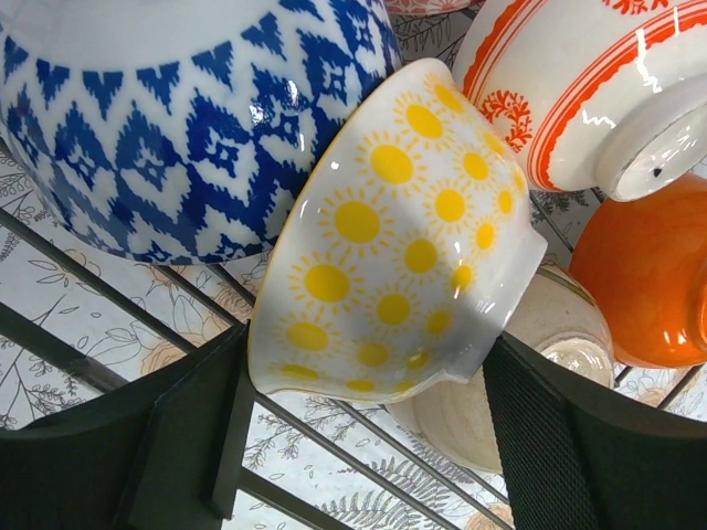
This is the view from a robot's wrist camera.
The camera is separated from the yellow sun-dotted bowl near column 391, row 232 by 0.110 metres.
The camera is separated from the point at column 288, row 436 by 0.263 metres.
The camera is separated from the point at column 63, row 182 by 0.112 metres.
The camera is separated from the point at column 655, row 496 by 0.055 metres.
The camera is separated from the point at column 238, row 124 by 0.103 metres.
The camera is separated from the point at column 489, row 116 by 0.160 metres.
